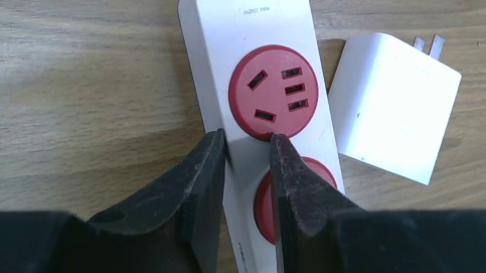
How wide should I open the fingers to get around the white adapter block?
around 5.8cm
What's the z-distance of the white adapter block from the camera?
around 17.1cm
